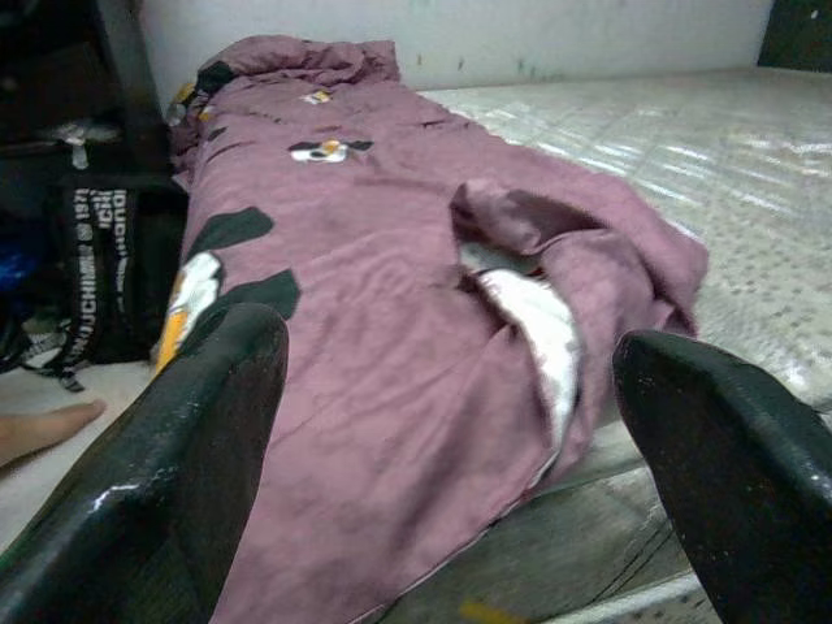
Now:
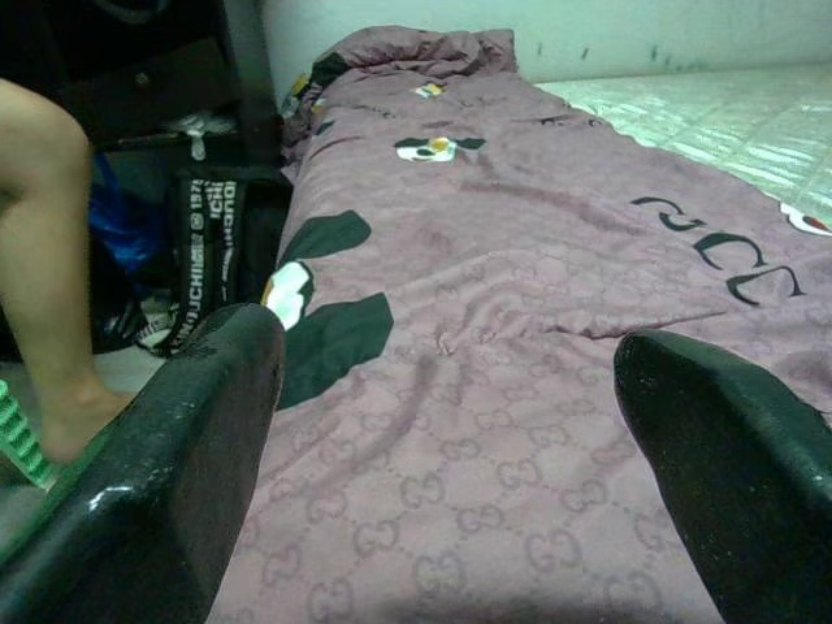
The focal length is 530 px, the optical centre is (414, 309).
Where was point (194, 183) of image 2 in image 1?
[78, 193]
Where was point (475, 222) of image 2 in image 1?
[366, 211]
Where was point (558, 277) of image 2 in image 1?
[437, 248]
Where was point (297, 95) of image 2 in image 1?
[183, 103]
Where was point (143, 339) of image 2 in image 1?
[29, 361]
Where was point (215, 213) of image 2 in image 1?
[104, 223]
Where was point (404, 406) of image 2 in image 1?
[315, 350]
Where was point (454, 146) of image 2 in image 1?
[345, 148]
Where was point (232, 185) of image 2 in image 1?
[121, 193]
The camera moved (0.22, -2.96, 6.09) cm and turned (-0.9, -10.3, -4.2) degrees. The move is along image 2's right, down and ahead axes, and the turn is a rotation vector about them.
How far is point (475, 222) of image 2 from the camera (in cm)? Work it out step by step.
In image 1: (366, 211)
Lens distortion: small
Corrected for the turn = (366, 211) rotated by (0.9, 10.3, 4.2) degrees = (469, 202)
Parallax in y = 202 - 222 = -20 px
Pixels from centre = 202 - 309 = -107 px
Depth = (focal length × move down - pixels from centre × move ahead) / parallax = (530 × (-2.96) - (-107) × 6.09) / (-20) = (-1568.8 - (-651.63)) / (-20) = -917.17 / (-20) = 45.9 cm
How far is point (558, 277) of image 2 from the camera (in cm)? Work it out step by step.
In image 1: (437, 248)
Lens distortion: small
Corrected for the turn = (437, 248) rotated by (0.9, 10.3, 4.2) degrees = (539, 243)
Parallax in y = 243 - 277 = -34 px
Pixels from centre = 243 - 309 = -66 px
Depth = (focal length × move down - pixels from centre × move ahead) / parallax = (530 × (-2.96) - (-66) × 6.09) / (-34) = (-1568.8 - (-401.94)) / (-34) = -1166.86 / (-34) = 34.3 cm
